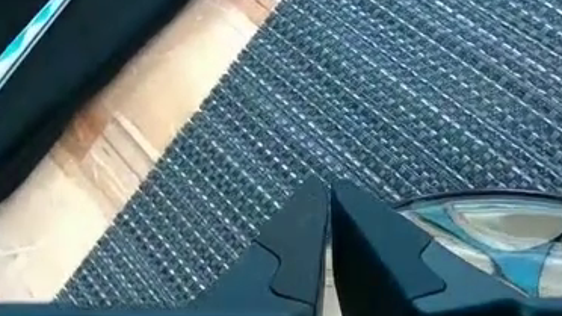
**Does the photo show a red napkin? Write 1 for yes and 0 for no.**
0

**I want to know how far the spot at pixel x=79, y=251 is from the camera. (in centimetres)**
25.2

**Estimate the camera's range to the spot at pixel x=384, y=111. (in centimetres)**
19.9

